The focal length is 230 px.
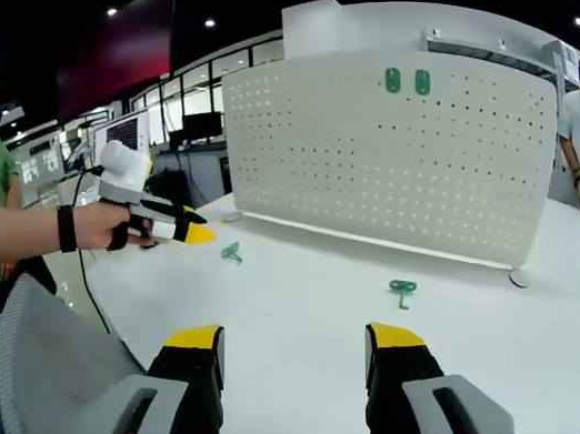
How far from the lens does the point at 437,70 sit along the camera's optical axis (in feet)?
0.881

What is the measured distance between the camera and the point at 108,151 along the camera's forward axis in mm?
215

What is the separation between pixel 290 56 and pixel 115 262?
9.644 ft

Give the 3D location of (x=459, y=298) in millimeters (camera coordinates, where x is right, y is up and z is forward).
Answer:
(265, -127, 283)

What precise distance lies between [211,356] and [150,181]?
2917 millimetres

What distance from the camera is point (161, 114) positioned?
486.4cm

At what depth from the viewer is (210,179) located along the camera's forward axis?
231.7cm

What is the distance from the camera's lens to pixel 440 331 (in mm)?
237

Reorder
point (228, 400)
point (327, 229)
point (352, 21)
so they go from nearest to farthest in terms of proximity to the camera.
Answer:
point (228, 400)
point (327, 229)
point (352, 21)

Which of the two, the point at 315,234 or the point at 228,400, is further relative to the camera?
the point at 315,234

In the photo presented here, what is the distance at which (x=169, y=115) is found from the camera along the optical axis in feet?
15.986

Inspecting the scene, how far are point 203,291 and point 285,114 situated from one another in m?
0.369

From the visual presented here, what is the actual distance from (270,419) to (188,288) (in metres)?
0.260

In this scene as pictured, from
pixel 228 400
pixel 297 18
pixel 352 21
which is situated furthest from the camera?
pixel 297 18

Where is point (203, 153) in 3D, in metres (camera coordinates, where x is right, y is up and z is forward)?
(-0.884, 0.649, 2.239)

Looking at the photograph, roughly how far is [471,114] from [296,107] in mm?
328

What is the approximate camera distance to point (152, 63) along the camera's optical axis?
1.604 feet

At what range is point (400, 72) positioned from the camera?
0.998ft

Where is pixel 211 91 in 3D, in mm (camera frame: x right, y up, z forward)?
(-1616, 2576, 4143)

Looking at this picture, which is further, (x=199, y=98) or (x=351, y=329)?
(x=199, y=98)

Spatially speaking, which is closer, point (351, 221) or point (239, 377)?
point (239, 377)

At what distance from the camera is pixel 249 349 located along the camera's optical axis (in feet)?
0.828

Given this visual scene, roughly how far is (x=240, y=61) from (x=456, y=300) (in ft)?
15.103
